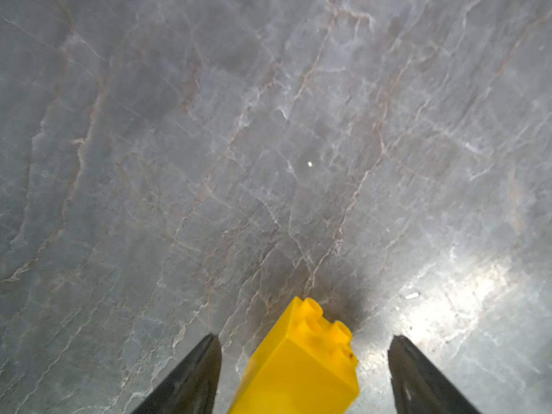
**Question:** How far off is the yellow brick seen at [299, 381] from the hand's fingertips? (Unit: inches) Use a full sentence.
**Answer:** The straight-line distance between the gripper tips and the yellow brick seen at [299, 381] is 0.5 in.

